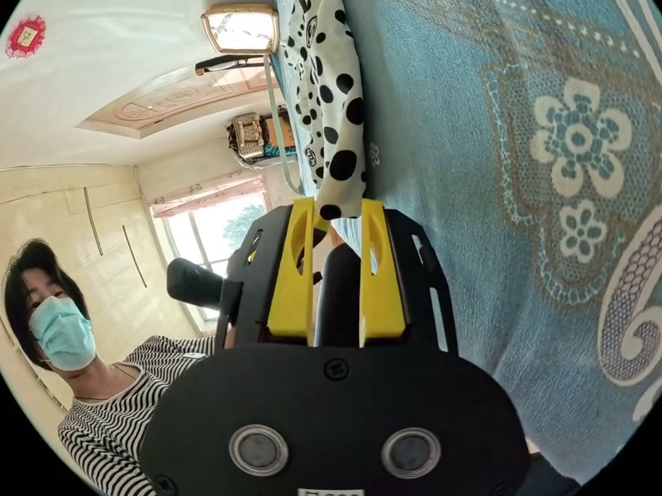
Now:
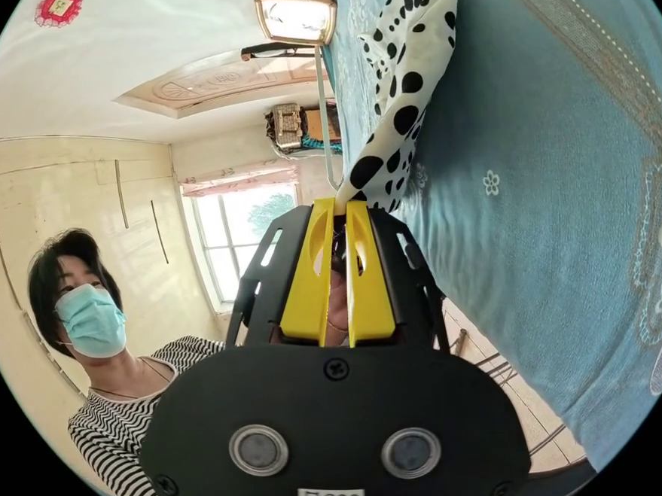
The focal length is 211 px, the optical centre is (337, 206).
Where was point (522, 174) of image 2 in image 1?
[387, 137]
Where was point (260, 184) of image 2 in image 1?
[228, 197]
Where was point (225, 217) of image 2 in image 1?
[198, 234]
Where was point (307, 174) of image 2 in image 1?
[274, 182]
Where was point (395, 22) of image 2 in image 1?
[301, 27]
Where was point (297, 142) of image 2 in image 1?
[259, 151]
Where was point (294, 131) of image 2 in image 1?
[255, 140]
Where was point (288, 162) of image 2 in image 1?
[254, 172]
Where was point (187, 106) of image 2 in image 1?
[148, 125]
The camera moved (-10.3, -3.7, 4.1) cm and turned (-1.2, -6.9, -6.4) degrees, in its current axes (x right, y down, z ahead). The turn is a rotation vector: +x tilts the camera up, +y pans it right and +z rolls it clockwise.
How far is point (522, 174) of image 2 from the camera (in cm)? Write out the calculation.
In image 1: (387, 137)
Lens distortion: too large to triangulate
Estimated depth ≈ 16.7 cm
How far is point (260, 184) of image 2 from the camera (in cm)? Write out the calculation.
In image 1: (228, 197)
Lens distortion: too large to triangulate
Estimated depth ≈ 419.2 cm
